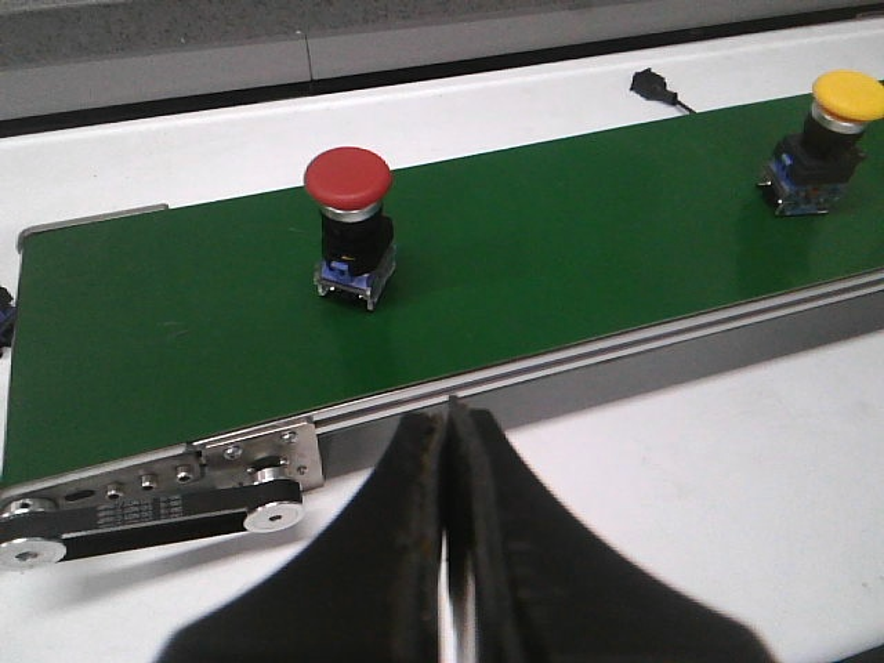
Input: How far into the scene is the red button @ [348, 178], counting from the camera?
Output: 28.1 cm
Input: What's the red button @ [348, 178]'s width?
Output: 3.6 cm
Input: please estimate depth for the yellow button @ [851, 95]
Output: 32.6 cm
